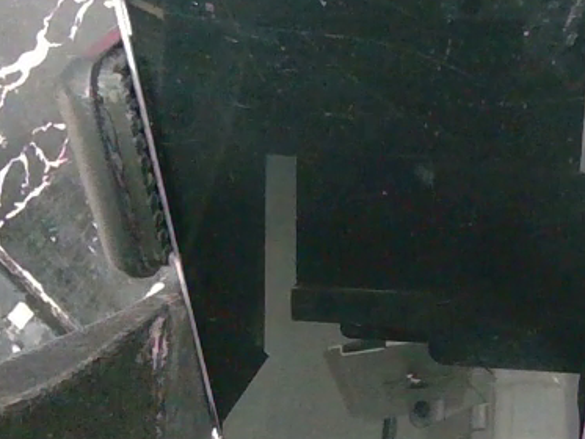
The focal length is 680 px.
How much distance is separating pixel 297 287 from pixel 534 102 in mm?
48

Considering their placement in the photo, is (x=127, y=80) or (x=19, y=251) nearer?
(x=127, y=80)

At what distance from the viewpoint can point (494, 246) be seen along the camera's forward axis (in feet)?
0.328

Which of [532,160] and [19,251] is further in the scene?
[19,251]

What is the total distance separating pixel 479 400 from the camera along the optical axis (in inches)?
4.60

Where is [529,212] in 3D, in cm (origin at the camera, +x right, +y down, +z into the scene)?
(3.5, -0.1, 9.6)

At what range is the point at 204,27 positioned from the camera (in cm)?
9.3

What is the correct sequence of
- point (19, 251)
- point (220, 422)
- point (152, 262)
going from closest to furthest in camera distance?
point (152, 262) → point (220, 422) → point (19, 251)

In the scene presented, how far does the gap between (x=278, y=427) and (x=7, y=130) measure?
289 mm

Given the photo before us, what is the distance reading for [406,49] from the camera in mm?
89

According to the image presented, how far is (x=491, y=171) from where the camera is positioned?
9.4 centimetres

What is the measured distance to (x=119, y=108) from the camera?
99 millimetres

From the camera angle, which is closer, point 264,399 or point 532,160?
point 532,160

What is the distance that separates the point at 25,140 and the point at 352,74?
310mm

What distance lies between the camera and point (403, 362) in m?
0.117

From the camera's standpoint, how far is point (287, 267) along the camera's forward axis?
111 mm

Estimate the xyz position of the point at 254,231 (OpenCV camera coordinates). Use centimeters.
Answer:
(-0.5, 0.2, 10.9)

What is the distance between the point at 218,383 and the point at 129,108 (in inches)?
2.09

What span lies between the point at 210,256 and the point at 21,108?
290mm

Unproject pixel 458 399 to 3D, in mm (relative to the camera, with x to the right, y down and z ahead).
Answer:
(29, 32, 118)

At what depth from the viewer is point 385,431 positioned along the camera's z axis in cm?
12.6

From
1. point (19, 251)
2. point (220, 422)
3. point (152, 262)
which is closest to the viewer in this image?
point (152, 262)
